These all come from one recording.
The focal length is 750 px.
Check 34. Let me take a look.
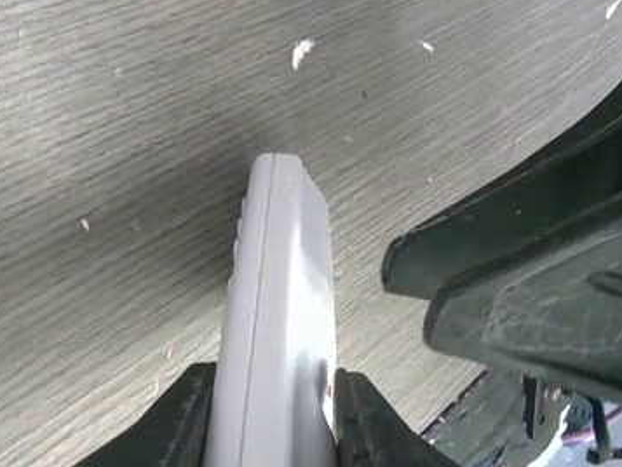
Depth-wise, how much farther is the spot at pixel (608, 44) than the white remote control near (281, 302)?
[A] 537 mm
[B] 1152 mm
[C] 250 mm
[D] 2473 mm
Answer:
[C] 250 mm
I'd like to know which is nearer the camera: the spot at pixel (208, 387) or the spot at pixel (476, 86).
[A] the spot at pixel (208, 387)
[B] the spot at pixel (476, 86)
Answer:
[A] the spot at pixel (208, 387)
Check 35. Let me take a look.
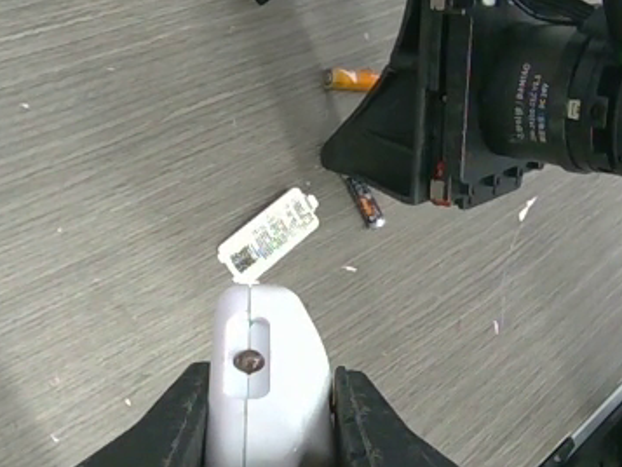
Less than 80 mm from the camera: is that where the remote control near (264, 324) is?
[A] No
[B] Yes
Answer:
[A] No
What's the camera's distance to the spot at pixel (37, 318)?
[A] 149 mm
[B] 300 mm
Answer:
[B] 300 mm
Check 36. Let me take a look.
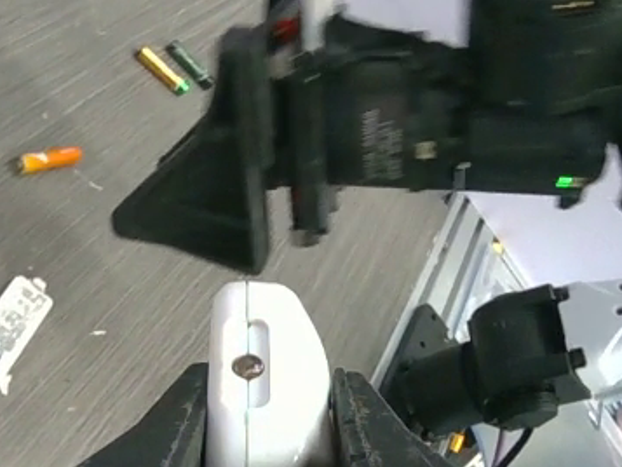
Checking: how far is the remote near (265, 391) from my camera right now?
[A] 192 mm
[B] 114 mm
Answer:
[B] 114 mm
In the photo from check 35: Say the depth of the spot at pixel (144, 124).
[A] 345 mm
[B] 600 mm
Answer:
[A] 345 mm
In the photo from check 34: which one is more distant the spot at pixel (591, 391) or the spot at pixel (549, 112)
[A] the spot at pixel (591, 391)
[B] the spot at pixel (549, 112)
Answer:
[B] the spot at pixel (549, 112)
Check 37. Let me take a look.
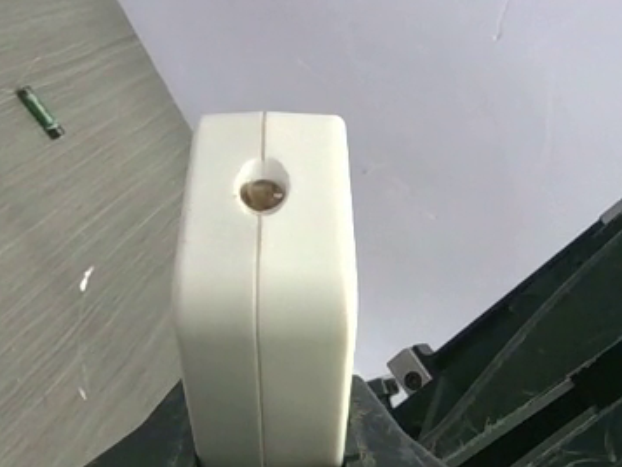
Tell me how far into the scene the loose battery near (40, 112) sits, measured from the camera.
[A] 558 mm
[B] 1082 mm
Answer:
[A] 558 mm
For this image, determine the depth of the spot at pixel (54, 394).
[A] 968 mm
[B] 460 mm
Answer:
[B] 460 mm
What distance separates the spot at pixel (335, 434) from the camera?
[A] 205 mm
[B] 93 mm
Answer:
[B] 93 mm
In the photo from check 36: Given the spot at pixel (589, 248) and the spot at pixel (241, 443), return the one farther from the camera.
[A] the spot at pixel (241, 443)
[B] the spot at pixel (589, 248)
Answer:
[B] the spot at pixel (589, 248)
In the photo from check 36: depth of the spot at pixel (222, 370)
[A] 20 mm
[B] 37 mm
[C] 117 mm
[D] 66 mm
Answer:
[C] 117 mm
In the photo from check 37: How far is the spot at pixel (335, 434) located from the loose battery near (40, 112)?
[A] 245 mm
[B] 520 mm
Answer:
[B] 520 mm
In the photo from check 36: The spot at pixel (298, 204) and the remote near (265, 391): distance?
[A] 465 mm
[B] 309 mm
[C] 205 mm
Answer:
[C] 205 mm
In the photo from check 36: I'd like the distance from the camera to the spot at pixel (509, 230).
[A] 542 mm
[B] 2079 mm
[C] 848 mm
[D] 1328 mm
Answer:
[C] 848 mm
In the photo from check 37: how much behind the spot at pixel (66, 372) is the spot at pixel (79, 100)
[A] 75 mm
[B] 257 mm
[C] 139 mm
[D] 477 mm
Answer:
[C] 139 mm
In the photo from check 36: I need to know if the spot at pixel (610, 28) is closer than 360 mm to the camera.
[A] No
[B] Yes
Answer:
[B] Yes
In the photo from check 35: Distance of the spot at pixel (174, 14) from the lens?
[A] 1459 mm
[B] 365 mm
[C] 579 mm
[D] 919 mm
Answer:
[B] 365 mm
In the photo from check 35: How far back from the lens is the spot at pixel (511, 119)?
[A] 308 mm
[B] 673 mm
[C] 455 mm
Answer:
[A] 308 mm
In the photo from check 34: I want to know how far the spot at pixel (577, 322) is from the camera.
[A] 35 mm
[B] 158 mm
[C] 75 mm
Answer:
[B] 158 mm
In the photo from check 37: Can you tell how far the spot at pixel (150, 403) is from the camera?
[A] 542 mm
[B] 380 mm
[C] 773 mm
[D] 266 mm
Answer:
[A] 542 mm
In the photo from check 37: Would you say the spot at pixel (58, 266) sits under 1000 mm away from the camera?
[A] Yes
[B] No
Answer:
[A] Yes
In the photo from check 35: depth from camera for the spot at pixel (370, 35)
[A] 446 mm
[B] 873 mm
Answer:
[A] 446 mm
